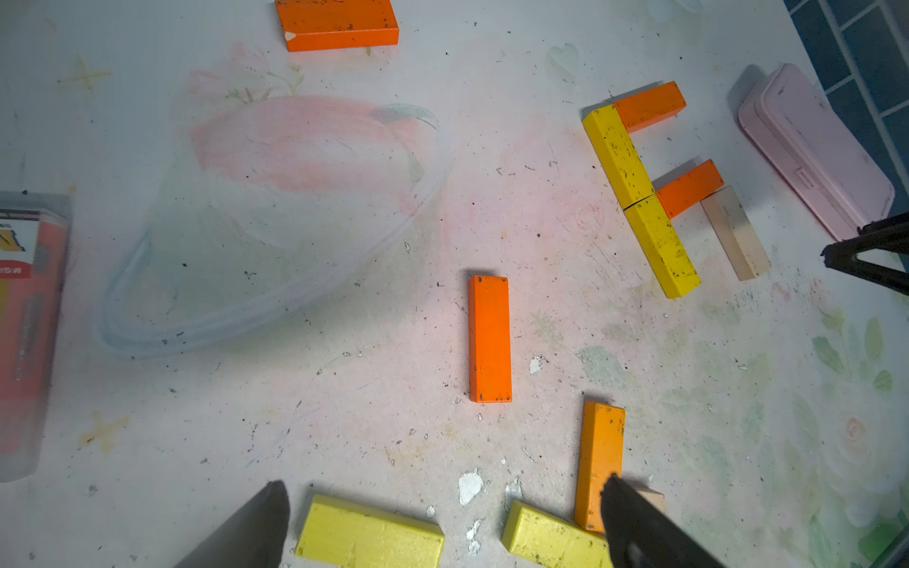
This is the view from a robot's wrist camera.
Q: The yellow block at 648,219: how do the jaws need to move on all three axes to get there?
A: right 7.3 in, up 0.7 in, forward 8.9 in
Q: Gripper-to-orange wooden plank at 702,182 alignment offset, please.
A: right 9.9 in, up 1.7 in
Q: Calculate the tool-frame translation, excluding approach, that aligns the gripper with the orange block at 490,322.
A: right 1.3 in, down 1.3 in
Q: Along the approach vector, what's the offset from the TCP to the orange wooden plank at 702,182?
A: 10.4 in
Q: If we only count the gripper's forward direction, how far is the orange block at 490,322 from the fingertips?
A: 5.6 in
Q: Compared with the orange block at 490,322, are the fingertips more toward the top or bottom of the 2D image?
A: bottom
